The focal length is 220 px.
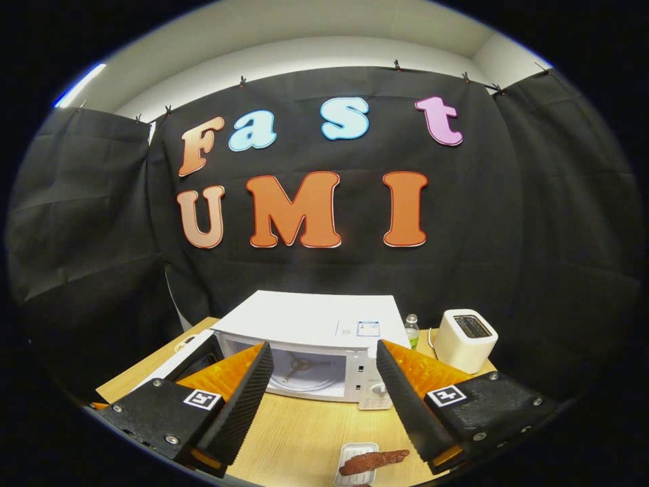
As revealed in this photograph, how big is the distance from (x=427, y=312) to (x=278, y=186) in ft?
2.721

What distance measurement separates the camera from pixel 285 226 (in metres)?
0.798

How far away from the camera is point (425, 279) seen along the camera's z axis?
767 millimetres

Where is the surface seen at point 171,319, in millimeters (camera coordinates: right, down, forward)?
(-904, 504, 961)

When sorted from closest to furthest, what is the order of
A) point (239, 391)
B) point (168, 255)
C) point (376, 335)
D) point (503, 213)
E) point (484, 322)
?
point (239, 391), point (376, 335), point (484, 322), point (503, 213), point (168, 255)

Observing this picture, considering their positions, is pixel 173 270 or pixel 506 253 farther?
pixel 173 270

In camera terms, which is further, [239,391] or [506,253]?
[506,253]

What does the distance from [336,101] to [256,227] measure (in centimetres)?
66.4

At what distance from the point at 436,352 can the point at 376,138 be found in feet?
2.843

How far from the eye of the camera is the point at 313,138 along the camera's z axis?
0.731m

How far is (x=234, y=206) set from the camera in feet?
2.682

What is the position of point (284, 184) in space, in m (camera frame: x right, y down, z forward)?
(-0.147, -0.249, 0.769)

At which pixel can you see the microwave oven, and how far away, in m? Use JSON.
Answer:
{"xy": [309, 325], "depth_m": 0.446}

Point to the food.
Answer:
(372, 461)

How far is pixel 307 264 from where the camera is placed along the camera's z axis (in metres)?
0.823

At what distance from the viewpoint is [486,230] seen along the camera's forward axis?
694 mm

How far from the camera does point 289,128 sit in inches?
28.96

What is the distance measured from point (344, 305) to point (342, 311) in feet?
0.118

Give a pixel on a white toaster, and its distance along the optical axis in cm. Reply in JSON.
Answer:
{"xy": [464, 340], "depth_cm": 42.0}

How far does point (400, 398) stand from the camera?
8.1 centimetres
